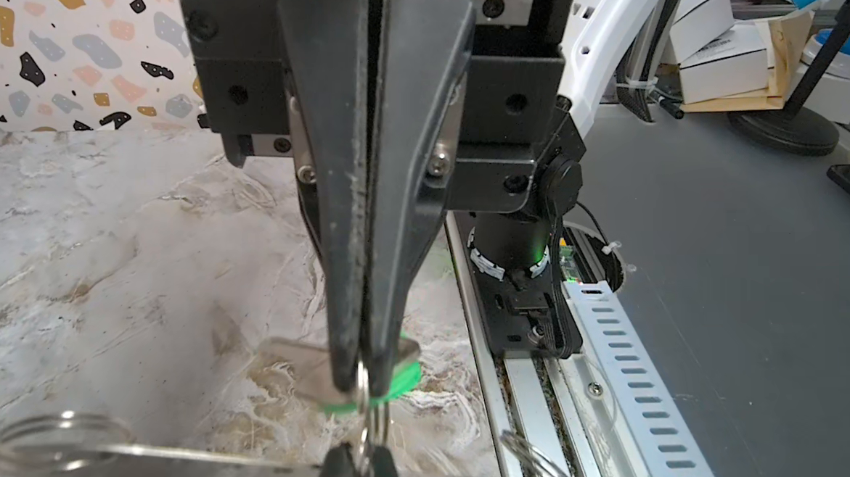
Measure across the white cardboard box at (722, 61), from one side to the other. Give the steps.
Physical size: about 7.3 cm
Edges: (717, 37), (729, 94)
Size in pixels = sqrt((729 - 717)^2 + (94 - 37)^2) = 58 px
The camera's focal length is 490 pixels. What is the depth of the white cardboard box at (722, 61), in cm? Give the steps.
Distance from the camera = focal length * physical size / size in pixels = 490 * 7.3 / 58 = 61.7 cm
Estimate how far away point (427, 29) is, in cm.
10.9
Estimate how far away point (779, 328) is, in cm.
39.7
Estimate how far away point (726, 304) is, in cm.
41.7
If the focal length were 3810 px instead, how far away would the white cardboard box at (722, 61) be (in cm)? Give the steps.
Distance from the camera = focal length * physical size / size in pixels = 3810 * 7.3 / 58 = 479.5 cm
